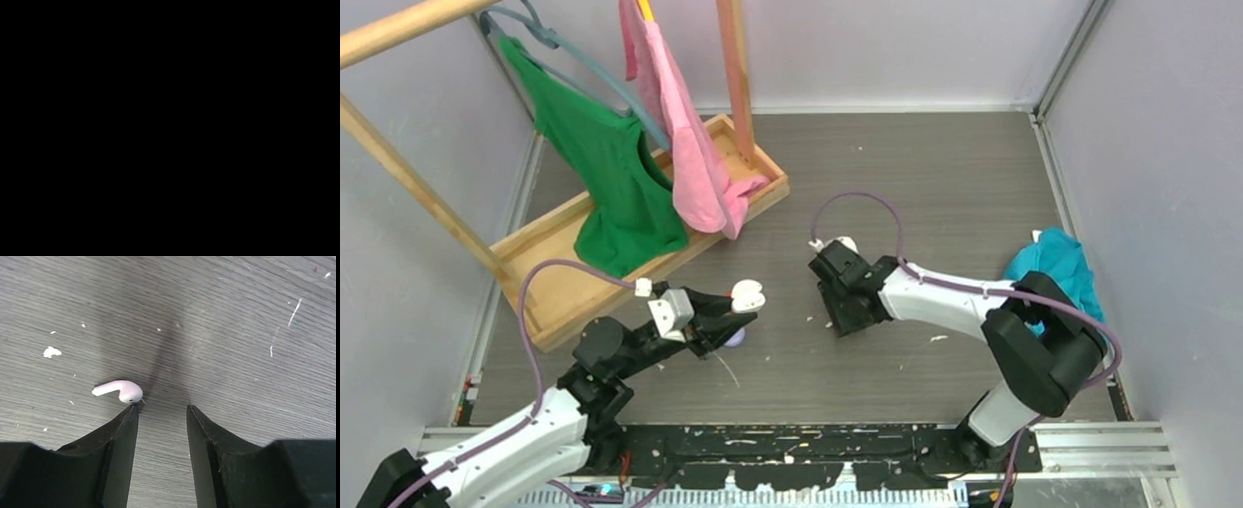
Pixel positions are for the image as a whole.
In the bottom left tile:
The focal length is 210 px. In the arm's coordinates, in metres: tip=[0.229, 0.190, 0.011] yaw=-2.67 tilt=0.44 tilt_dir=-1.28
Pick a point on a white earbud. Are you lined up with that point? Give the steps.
White earbud: at (128, 390)
Spot straight below the gripper: (161, 406)
Error right in the picture: about -0.023 m
Error up in the picture: about 0.017 m
Picture right, in the arm's axes = (cos(yaw), sin(yaw)) = (cos(-2.67), sin(-2.67)) = (-0.891, -0.454)
Picture up, in the arm's axes = (-sin(yaw), cos(yaw)) = (0.454, -0.891)
Move = error right * picture right + error up * picture up = -0.023 * (-0.891, -0.454) + 0.017 * (0.454, -0.891) = (0.028, -0.005) m
Target = tip + move = (0.229, 0.190) + (0.028, -0.005) = (0.257, 0.185) m
Length of the move = sqrt(0.028^2 + (-0.005)^2) = 0.028 m
Lined up (within 0.02 m)? 0.028 >= 0.02, so no
